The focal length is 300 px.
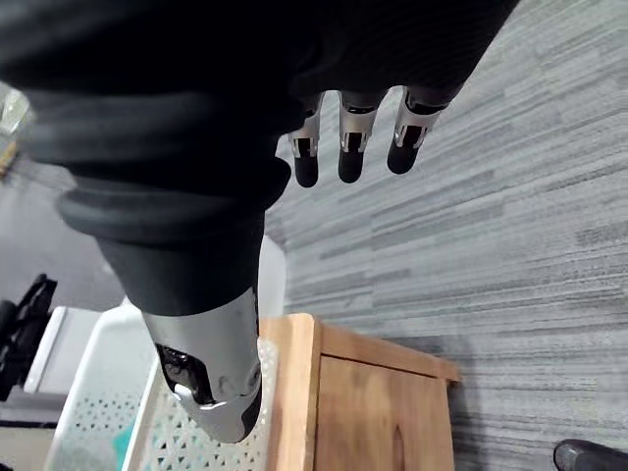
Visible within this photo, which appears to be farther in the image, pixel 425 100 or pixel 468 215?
pixel 468 215

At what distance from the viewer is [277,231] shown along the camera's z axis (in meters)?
1.247

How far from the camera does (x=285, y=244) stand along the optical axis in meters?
1.172

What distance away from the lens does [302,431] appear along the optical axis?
1.072ft

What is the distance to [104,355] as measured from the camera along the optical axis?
43.1cm

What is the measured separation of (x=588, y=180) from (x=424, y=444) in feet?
2.032

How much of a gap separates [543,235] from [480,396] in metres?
0.356

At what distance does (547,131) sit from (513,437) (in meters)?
0.673

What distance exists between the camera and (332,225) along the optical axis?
1043 mm

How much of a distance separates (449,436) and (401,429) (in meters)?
0.165

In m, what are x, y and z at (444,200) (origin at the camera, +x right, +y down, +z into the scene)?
(0.374, -0.126, 0.798)

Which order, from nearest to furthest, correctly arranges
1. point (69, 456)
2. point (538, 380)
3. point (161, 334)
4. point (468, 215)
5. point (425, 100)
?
point (161, 334) < point (425, 100) < point (69, 456) < point (538, 380) < point (468, 215)

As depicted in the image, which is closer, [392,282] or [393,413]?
[393,413]

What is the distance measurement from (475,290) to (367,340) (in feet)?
1.196

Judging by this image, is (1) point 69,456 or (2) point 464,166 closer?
(1) point 69,456

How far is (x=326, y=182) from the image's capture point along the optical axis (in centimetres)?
117.1

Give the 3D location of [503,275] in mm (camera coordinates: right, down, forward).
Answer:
(423, 59, 634)

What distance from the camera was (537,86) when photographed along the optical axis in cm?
77.0

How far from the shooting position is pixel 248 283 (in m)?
0.074

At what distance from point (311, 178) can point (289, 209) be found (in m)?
1.067

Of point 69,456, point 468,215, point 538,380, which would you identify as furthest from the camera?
point 468,215

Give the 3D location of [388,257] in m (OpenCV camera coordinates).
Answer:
(0.232, 0.029, 0.838)

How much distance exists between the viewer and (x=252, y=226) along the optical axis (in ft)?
0.219
